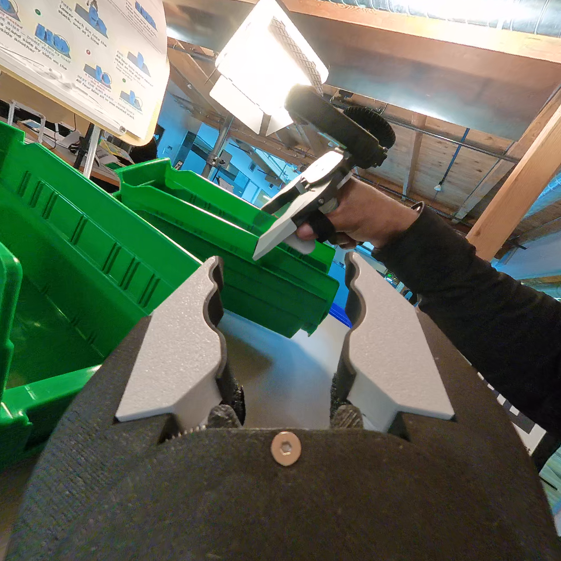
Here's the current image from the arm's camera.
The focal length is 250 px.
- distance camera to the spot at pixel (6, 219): 23.5 cm.
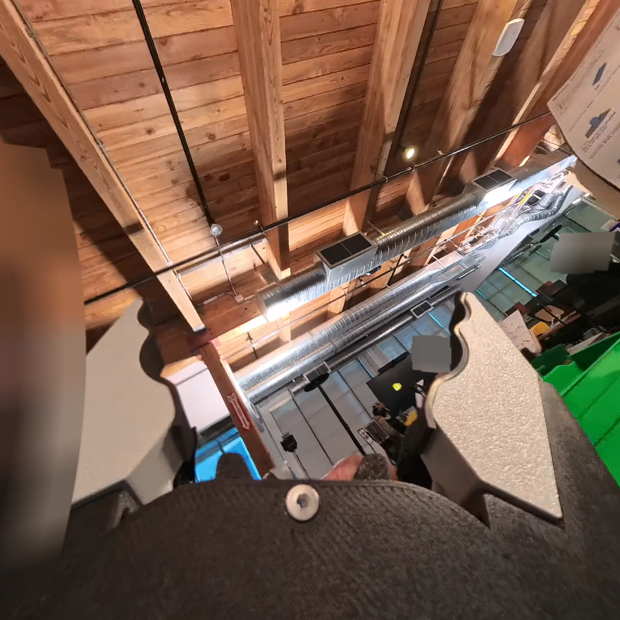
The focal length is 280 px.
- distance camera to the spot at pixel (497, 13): 264.0 cm.
